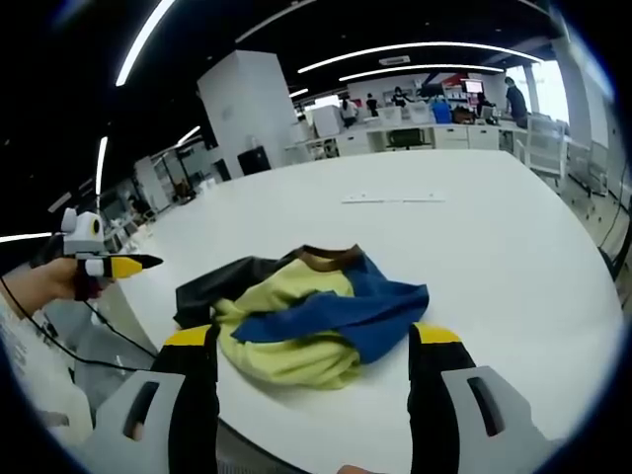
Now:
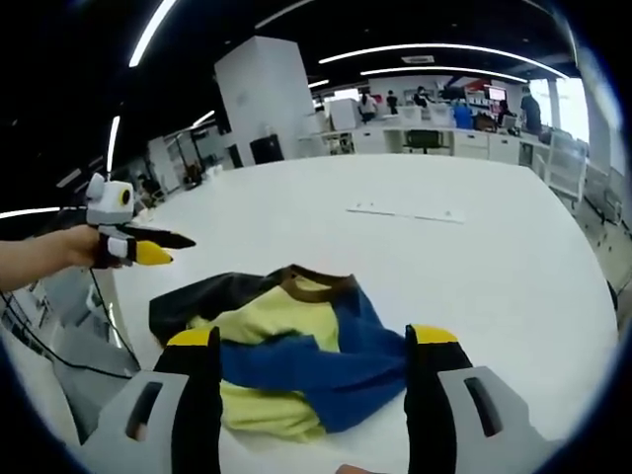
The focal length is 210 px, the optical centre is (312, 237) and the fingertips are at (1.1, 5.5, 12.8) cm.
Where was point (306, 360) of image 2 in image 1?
[332, 306]
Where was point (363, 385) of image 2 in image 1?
[384, 316]
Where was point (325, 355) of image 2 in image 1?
[347, 299]
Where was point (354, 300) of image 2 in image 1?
[361, 263]
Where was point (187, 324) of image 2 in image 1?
[211, 306]
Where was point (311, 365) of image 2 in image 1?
[337, 308]
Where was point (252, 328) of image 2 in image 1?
[278, 294]
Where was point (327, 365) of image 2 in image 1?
[350, 306]
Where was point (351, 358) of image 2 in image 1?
[368, 300]
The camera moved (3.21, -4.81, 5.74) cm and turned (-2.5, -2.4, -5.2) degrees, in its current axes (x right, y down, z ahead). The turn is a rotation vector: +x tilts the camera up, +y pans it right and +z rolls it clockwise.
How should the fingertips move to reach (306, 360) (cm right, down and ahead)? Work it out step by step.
Match in image 1: (332, 306)
Lens distortion: too large to triangulate
Depth ≈ 17.5 cm
Right of the camera ≈ -0.5 cm
Down from the camera ≈ 11.8 cm
From the fingertips = (right, down, depth) − fingertips = (-0.5, 11.8, 17.5) − (1.1, 5.5, 12.8) = (-1.6, 6.3, 4.7) cm
Between the fingers? no
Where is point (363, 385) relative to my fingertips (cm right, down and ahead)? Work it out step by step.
Match in image 1: (384, 316)
Lens distortion: too large to triangulate
Depth ≈ 14.8 cm
Right of the camera ≈ 4.6 cm
Down from the camera ≈ 13.2 cm
From the fingertips = (right, down, depth) − fingertips = (4.6, 13.2, 14.8) − (1.1, 5.5, 12.8) = (3.5, 7.7, 2.0) cm
Between the fingers? no
